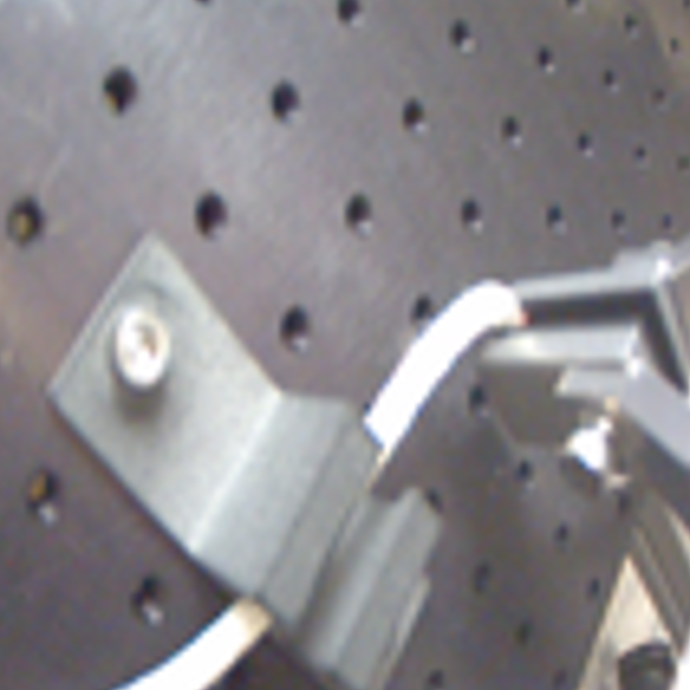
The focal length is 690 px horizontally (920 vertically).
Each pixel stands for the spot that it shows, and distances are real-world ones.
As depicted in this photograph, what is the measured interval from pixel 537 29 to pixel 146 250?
0.410 feet

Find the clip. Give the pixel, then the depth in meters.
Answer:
[270, 491], 0.115 meters

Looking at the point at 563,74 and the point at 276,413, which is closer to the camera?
the point at 276,413

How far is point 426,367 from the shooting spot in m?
0.130

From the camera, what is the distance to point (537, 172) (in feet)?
0.597

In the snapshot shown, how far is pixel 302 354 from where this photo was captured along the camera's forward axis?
138 mm

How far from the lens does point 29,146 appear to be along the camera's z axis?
4.17 inches

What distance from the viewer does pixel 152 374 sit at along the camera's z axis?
0.362 feet

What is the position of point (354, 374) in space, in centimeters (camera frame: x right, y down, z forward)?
(0.2, 0.5, 14.6)

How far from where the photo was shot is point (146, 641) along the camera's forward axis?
0.118 m

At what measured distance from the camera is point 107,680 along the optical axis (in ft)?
0.373

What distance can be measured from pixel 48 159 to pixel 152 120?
20 mm

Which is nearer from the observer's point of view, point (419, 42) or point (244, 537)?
point (244, 537)

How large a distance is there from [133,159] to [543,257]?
4.49 inches

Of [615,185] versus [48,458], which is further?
[615,185]

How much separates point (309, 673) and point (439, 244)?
0.079 metres

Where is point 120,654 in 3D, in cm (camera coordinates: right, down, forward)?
(-4.1, 4.2, 11.5)

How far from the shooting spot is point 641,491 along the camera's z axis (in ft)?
0.714
